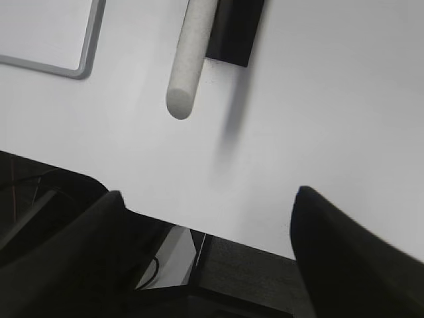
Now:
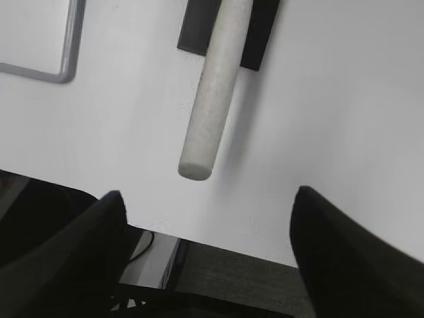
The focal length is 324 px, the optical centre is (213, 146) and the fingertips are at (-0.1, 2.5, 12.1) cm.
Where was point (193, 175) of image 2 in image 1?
[178, 109]
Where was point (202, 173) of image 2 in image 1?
[185, 102]
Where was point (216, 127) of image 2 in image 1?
[195, 57]
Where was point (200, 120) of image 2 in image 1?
[182, 52]
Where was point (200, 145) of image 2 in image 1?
[182, 72]
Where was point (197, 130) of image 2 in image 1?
[180, 60]
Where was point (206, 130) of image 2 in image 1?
[187, 61]
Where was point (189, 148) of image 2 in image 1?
[173, 76]
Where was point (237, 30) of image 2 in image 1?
out of view
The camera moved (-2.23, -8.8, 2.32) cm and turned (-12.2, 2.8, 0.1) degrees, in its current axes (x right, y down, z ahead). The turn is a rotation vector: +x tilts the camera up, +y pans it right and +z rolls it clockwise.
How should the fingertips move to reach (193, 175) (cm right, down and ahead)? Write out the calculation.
Match in image 1: (178, 109)
Lens distortion: small
With the camera's turn undone = (178, 109) rotated by (12.2, -2.8, -0.1) degrees = (160, 36)
Shift in y = 36 − 175 = -139 px
Pixels from centre = 36 − 146 = -110 px
Depth = (focal length × move down − pixels from centre × move ahead) / shift = (324 × (-8.8) − (-110) × 2.32) / (-139) = (-2851.2 − (-255.2)) / (-139) = -2596 / (-139) = 18.7 cm
Right of the camera = (x − centre x) × depth / focal length = (193 − 213) × 18.7 / 324 = -1.2 cm
Down from the camera = (y − centre y) × depth / focal length = (175 − 146) × 18.7 / 324 = 1.7 cm
From the fingertips = (right, down, depth) − fingertips = (-1.2, 1.7, 18.7) − (-0.1, 2.5, 12.1) = (-1.1, -0.8, 6.6) cm
Between the fingers? no
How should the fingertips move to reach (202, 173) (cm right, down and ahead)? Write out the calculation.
Match in image 1: (185, 102)
Lens distortion: small
With the camera's turn undone = (185, 102) rotated by (12.2, -2.8, -0.1) degrees = (167, 28)
Shift in y = 28 − 173 = -145 px
Pixels from centre = 28 − 146 = -118 px
Depth = (focal length × move down − pixels from centre × move ahead) / shift = (324 × (-8.8) − (-118) × 2.32) / (-145) = (-2851.2 − (-273.76)) / (-145) = -2577.44 / (-145) = 17.8 cm
Right of the camera = (x − centre x) × depth / focal length = (202 − 213) × 17.8 / 324 = -0.6 cm
Down from the camera = (y − centre y) × depth / focal length = (173 − 146) × 17.8 / 324 = 1.5 cm
From the fingertips = (right, down, depth) − fingertips = (-0.6, 1.5, 17.8) − (-0.1, 2.5, 12.1) = (-0.5, -1.0, 5.7) cm
Between the fingers? no
